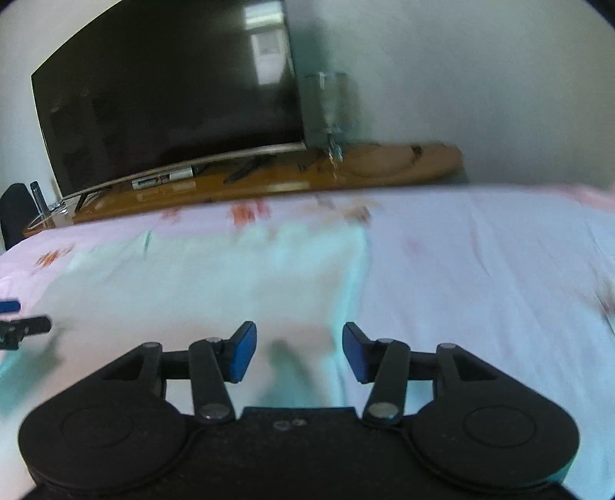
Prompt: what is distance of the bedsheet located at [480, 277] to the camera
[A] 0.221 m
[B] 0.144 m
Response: [A]

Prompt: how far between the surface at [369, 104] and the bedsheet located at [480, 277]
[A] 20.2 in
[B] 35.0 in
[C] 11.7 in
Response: [B]

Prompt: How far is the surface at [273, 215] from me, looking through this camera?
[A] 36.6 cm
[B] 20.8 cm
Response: [A]

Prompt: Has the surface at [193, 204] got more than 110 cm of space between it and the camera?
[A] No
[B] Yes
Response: [A]

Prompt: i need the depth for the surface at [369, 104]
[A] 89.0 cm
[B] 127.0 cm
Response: [A]

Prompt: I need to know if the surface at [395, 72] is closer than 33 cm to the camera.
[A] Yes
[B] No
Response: [B]

